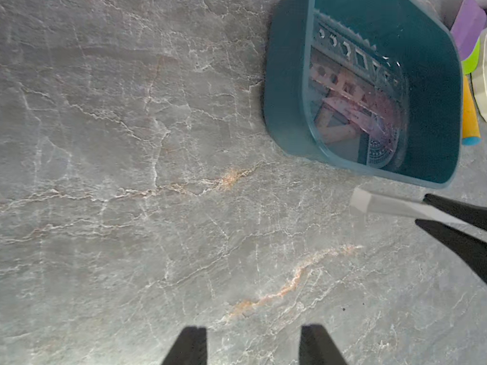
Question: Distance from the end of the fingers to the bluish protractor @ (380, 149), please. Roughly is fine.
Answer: 0.32 meters

